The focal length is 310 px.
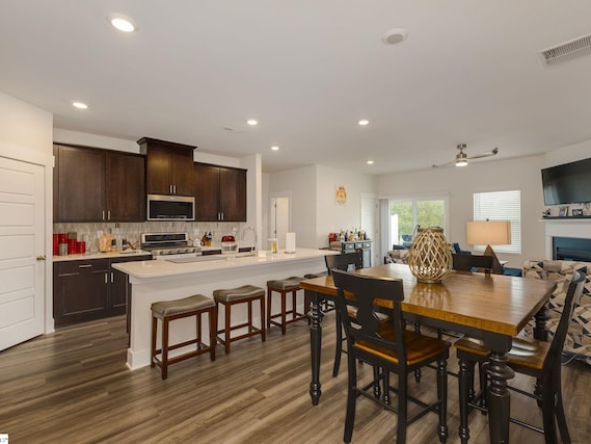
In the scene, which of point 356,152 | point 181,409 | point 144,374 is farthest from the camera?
point 356,152

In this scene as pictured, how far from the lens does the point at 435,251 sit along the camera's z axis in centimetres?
203

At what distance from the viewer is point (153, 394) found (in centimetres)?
250

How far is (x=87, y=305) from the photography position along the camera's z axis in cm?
429

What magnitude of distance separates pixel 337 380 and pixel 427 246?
143 centimetres

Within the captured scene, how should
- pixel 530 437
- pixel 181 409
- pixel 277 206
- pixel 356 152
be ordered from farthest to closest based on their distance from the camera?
pixel 277 206
pixel 356 152
pixel 181 409
pixel 530 437

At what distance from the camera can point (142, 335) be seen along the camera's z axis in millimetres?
2988

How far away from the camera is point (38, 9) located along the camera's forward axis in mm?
2018

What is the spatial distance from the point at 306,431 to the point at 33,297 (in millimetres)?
3565

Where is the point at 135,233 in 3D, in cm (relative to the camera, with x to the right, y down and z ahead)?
(-265, 19, 532)

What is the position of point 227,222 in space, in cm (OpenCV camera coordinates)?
(-133, 0, 630)

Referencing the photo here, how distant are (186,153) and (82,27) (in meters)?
3.28

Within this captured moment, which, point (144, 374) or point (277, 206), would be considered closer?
point (144, 374)

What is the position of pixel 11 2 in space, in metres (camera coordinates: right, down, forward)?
(-1.70, -1.32, 1.96)

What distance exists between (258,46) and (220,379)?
2.71m

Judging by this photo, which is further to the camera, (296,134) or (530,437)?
(296,134)

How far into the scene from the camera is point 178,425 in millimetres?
2115

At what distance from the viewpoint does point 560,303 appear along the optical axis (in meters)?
2.78

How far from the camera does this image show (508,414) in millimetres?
1424

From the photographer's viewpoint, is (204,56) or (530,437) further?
(204,56)

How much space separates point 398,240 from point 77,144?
720cm

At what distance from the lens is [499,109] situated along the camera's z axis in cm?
346

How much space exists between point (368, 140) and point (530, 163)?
3713 millimetres
